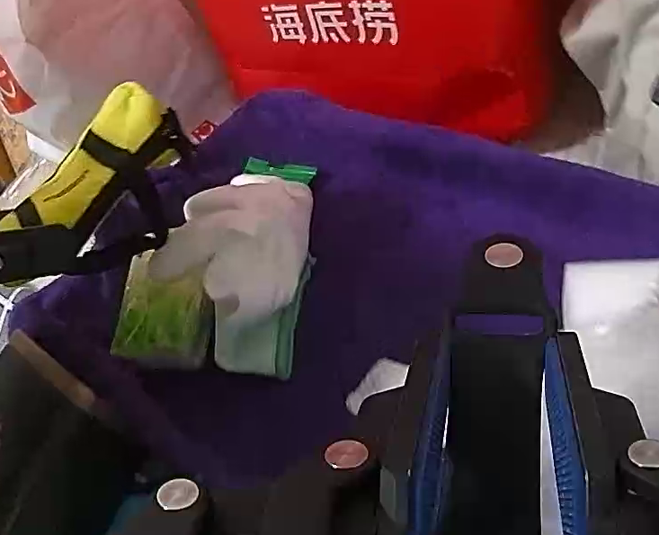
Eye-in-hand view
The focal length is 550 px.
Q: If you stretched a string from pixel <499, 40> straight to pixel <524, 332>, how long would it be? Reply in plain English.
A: They're about 188 mm apart.
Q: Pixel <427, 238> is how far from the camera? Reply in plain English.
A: 285 mm, roughly.
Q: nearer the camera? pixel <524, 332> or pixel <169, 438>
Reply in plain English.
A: Closer: pixel <524, 332>
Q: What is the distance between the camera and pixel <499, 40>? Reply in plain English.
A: 253 mm.
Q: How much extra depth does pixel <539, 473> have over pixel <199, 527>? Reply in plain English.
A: Around 35 mm, I think.
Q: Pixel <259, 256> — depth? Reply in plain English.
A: About 252 mm from the camera.
